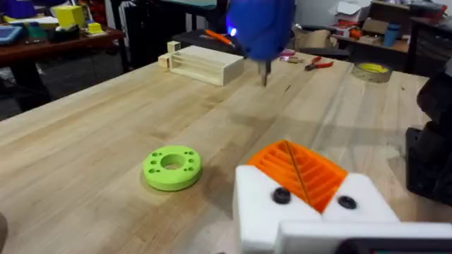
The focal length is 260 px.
what is distance between the pale wooden box at x=205, y=65 and the lime-green disc at x=171, y=167
Options: 19.5 centimetres | 71.6 centimetres | 37.4 centimetres | 137.1 centimetres
Answer: 37.4 centimetres
what length is the pale wooden box at x=205, y=65
Options: 143.6 centimetres | 40.3 centimetres | 21.3 centimetres | 76.0 centimetres
Answer: 21.3 centimetres
From where the camera stands, is the lime-green disc at x=171, y=167 or the pale wooden box at x=205, y=65 closer?
Options: the pale wooden box | the lime-green disc
Answer: the lime-green disc
